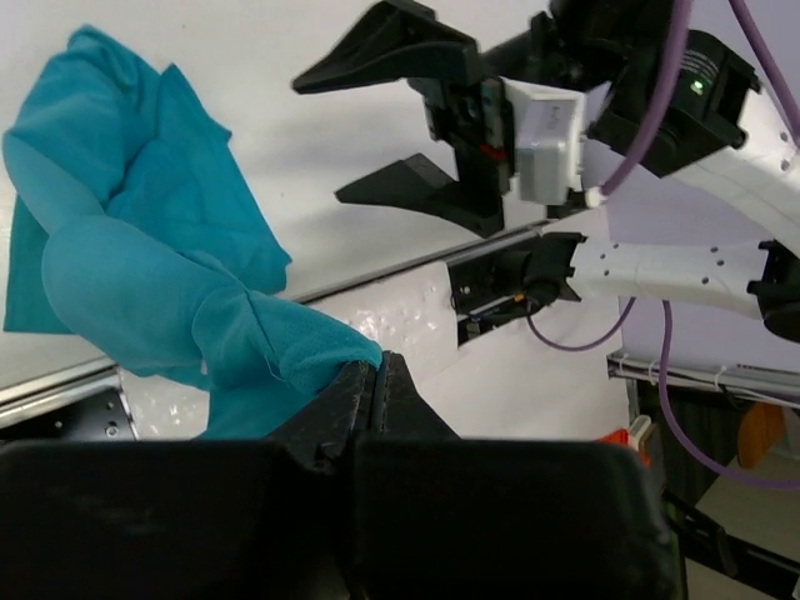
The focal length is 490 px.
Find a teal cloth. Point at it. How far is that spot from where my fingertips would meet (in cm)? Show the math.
Where the fingertips would meet: pixel (380, 359), depth ≈ 14.9 cm
Teal cloth: pixel (140, 184), depth ≈ 41.5 cm
Ahead = object depth − fingertip depth = 41.5 − 14.9 = 26.6 cm
Right of the fingertips ≈ -21.5 cm
Down from the fingertips ≈ -11.9 cm
Straight-line distance = √(ahead² + right² + down²) = √(26.6² + (-21.5)² + (-11.9)²) = 36.2 cm
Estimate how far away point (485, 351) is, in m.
0.730
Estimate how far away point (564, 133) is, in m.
0.240
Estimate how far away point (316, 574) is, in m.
0.059
